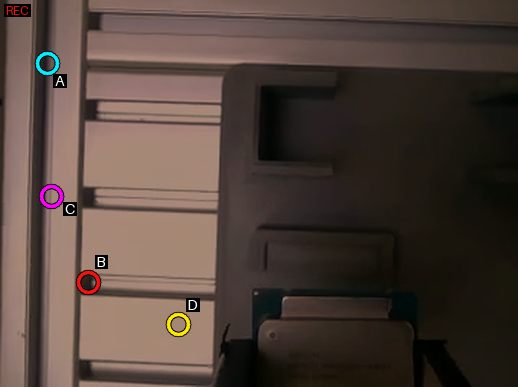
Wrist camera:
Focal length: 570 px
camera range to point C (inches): 10.3
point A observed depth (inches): 10.4
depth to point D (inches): 10.3
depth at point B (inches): 10.4
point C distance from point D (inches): 3.2
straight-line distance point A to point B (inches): 4.0
